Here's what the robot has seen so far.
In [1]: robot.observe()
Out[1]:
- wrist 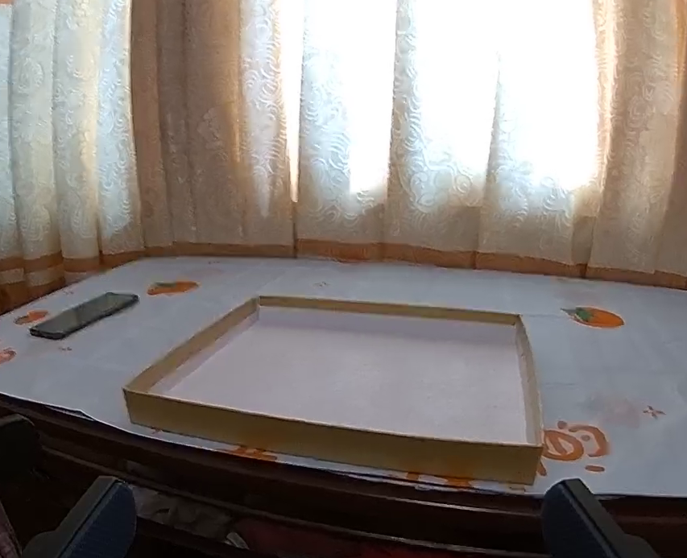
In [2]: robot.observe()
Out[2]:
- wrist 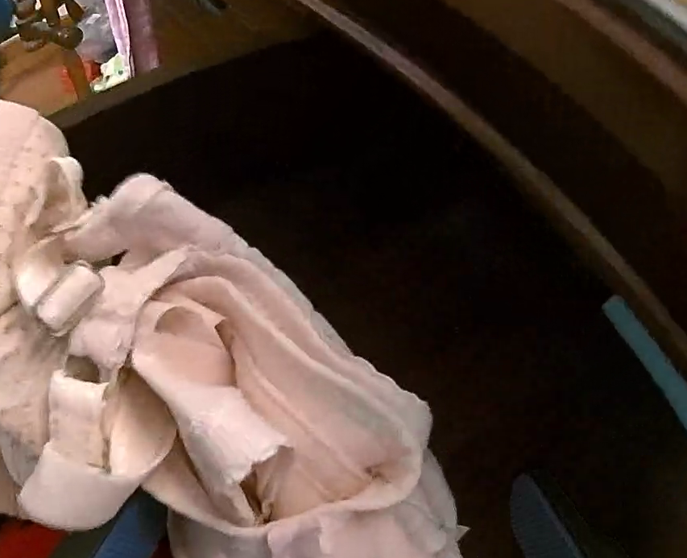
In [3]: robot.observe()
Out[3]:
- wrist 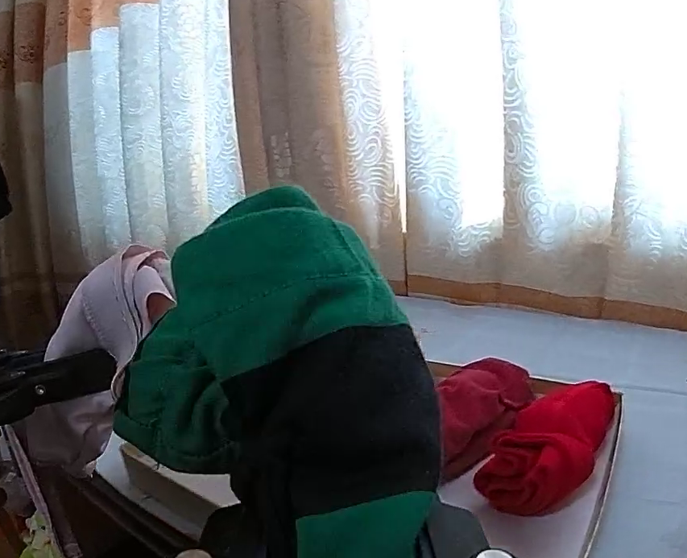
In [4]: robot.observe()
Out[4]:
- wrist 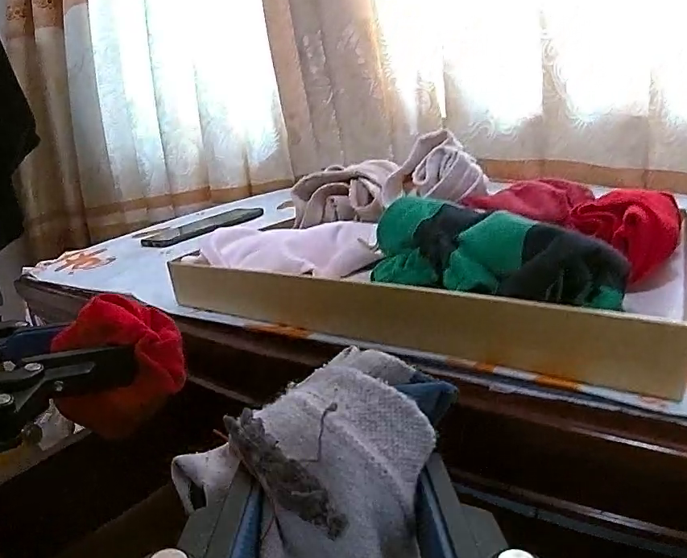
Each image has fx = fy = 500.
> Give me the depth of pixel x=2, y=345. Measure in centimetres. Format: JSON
{"value_cm": 19.4}
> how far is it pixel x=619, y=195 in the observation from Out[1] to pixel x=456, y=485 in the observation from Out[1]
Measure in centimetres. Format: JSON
{"value_cm": 56.6}
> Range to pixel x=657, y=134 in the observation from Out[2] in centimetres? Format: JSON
{"value_cm": 7.7}
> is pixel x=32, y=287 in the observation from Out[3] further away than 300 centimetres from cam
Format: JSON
{"value": false}
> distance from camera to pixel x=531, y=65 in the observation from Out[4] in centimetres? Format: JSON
{"value_cm": 62.7}
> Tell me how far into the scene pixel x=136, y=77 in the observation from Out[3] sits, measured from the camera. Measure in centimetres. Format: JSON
{"value_cm": 97.8}
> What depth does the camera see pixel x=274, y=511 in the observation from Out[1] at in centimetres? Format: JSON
{"value_cm": 29.1}
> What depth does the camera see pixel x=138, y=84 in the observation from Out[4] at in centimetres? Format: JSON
{"value_cm": 108.4}
